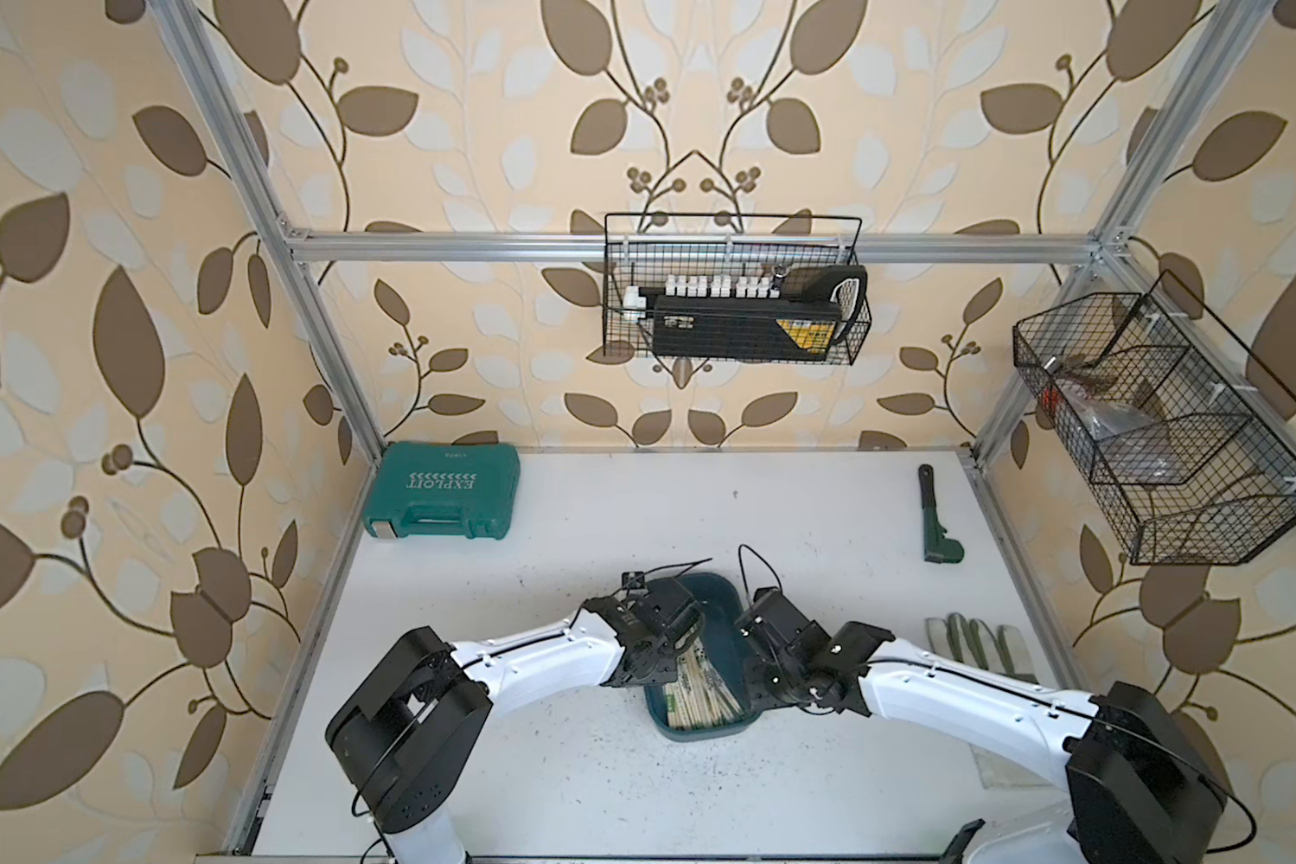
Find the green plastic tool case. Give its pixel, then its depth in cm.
(463, 488), 110.4 cm
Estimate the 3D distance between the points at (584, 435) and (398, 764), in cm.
84.1
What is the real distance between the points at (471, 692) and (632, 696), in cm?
48.0
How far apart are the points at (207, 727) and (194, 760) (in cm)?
4.5
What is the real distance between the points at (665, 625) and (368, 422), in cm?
78.9
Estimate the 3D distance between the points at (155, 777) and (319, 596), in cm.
39.6
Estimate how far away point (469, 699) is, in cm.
47.0
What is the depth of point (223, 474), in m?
0.84
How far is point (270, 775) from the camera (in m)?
0.90
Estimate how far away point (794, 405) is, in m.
1.18
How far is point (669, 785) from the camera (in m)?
0.84
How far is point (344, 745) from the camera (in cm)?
48.4
